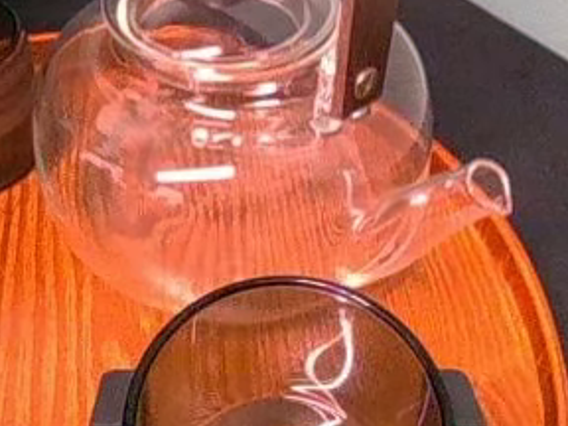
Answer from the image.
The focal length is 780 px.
At which pixel can you see the tray, and how far away, in cm? Answer: 16,330, 27 centimeters
